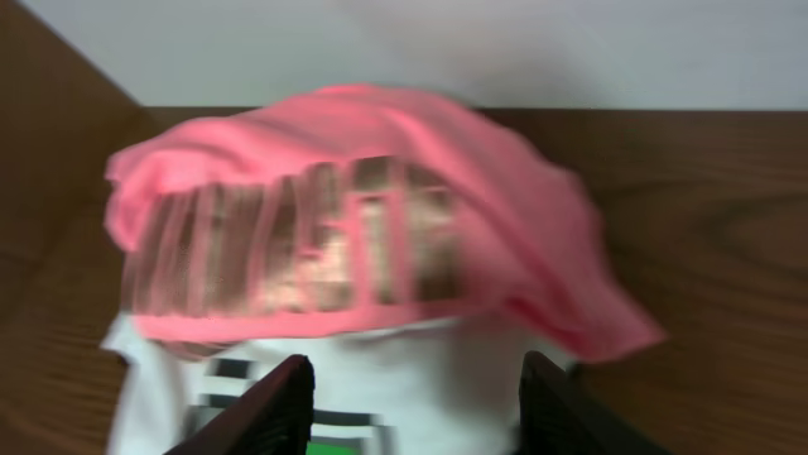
> Is a rightward move of the pink cloth located at <537, 260> required to bring it in line with the stationary gripper?
A) Yes B) No
B
> For moving the white garment located at <419, 379> to the pink cloth located at <537, 260>, state the direction in the image: up or down.
A) down B) up
B
